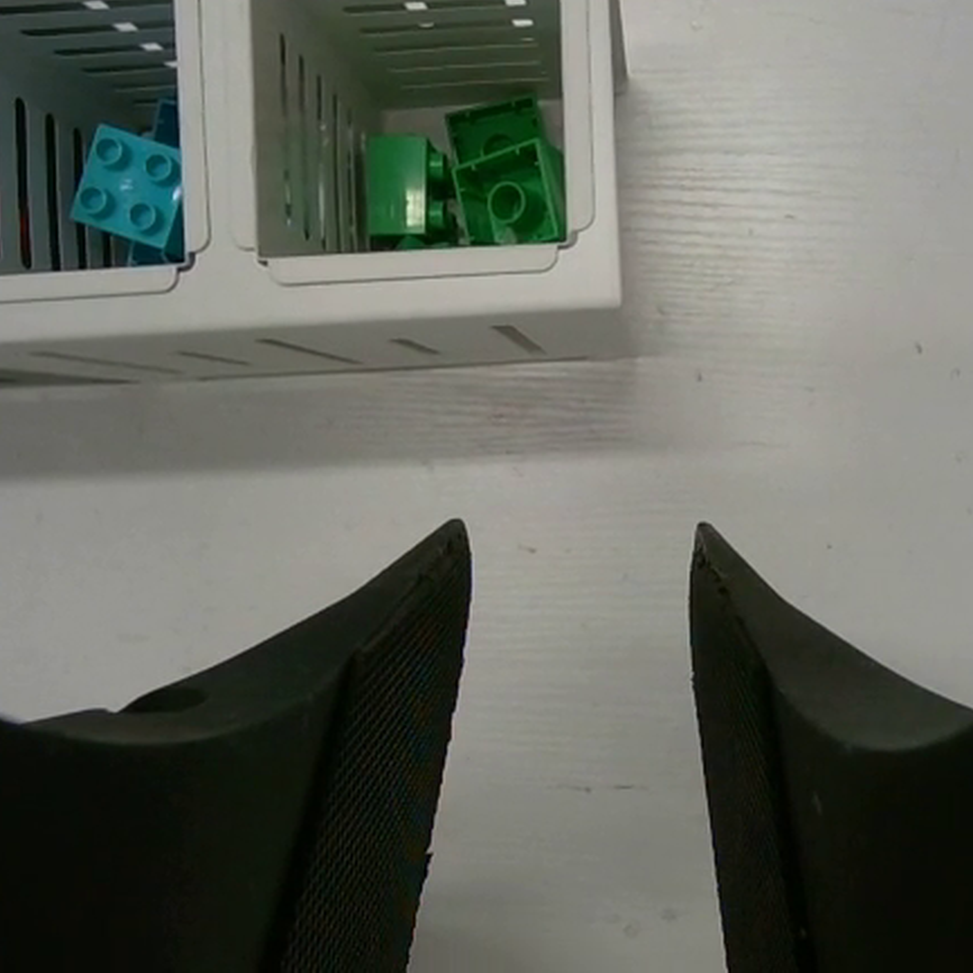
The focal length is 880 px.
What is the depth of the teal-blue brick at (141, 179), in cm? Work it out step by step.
True span: about 3.2 cm
Endpoints: (123, 238), (154, 140)
Span in the image = sqrt((154 - 123)^2 + (238 - 140)^2) = 103 px
Distance from the camera = focal length * true span / span in the image = 880 * 3.2 / 103 = 27.3 cm
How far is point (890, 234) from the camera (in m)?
0.326
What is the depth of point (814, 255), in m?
0.328
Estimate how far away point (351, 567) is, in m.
0.341
